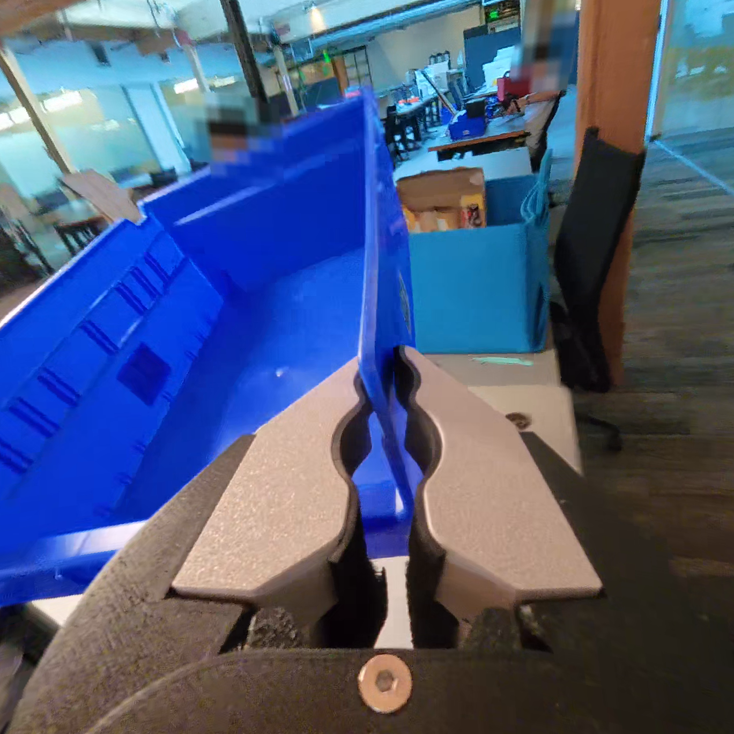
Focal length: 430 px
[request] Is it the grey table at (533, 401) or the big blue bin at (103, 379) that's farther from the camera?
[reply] the grey table
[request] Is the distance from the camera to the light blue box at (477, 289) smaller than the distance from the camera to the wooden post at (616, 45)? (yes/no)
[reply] yes
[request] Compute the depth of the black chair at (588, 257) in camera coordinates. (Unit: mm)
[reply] around 1194 mm
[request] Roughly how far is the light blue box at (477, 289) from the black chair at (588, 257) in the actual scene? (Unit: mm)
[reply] around 607 mm
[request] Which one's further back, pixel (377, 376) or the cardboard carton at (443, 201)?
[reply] the cardboard carton at (443, 201)
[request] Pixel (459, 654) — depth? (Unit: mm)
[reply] around 50 mm
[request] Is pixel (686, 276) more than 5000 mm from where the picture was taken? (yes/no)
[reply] no
